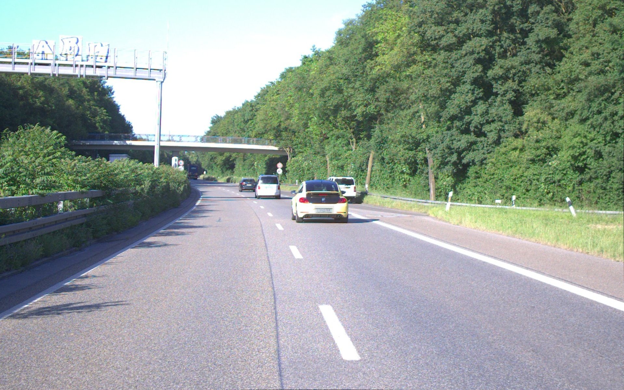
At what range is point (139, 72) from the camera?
230 feet

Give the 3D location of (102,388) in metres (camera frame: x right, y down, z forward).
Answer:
(-1.49, 1.41, 8.04)

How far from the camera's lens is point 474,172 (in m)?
63.8

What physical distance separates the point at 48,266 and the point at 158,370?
1064 cm

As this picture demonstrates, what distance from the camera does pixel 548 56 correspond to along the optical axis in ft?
196

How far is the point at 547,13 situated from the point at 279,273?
45335 mm

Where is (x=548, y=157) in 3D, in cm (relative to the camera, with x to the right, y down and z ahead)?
(1144, -160, 5338)

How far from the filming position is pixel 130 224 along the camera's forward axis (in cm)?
3023

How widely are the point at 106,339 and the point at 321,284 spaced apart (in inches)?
236

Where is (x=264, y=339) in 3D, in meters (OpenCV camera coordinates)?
(-0.43, 1.40, 10.62)

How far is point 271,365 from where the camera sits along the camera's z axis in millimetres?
9190

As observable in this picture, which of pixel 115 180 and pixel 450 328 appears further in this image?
pixel 115 180

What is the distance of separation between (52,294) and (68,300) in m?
0.71

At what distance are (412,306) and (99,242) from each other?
12.6 m

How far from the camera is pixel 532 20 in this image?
6040cm

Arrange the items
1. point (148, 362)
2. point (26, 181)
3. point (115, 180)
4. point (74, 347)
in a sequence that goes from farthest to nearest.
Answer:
point (115, 180)
point (26, 181)
point (74, 347)
point (148, 362)

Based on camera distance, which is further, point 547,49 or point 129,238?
point 547,49

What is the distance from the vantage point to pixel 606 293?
50.3 ft

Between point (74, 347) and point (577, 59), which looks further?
point (577, 59)

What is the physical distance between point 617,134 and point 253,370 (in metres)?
43.1

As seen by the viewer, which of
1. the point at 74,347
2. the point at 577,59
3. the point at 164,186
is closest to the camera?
the point at 74,347

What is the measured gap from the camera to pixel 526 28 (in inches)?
2398

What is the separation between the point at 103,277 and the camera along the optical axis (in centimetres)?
1688
